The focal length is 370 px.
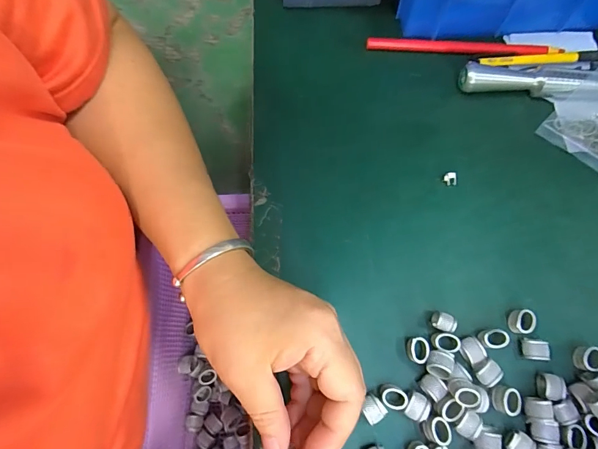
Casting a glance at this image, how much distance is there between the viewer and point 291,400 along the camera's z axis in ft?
0.743

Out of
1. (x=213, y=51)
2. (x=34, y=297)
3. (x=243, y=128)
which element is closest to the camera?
(x=34, y=297)

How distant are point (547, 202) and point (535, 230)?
25 millimetres

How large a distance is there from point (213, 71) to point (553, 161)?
3.729ft

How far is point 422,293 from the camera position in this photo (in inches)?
10.71

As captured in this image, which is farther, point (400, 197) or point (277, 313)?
point (400, 197)

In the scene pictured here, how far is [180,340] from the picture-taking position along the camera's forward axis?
341 millimetres

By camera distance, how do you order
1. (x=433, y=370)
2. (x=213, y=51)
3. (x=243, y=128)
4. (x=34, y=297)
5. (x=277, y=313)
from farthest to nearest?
(x=213, y=51) > (x=243, y=128) > (x=433, y=370) > (x=277, y=313) > (x=34, y=297)

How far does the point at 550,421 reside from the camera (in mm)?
234

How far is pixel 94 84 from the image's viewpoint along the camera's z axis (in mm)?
217

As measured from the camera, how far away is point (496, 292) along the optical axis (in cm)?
27.1

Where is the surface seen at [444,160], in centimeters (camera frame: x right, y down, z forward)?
(11.7, -5.1, 29.8)

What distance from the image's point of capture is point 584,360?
24.7 centimetres

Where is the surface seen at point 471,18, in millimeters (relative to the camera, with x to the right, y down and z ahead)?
(139, -167, 300)

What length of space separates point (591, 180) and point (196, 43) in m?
1.305

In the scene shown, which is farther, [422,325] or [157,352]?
[157,352]

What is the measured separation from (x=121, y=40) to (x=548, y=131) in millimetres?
326

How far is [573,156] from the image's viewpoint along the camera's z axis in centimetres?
29.4

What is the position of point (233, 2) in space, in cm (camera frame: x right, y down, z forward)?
(-23.2, -79.2, 132.3)

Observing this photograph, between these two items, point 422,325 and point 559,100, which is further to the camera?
point 559,100

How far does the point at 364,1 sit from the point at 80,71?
25.4 cm

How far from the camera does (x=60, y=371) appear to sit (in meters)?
0.169

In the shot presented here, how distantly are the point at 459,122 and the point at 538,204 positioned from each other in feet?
0.293
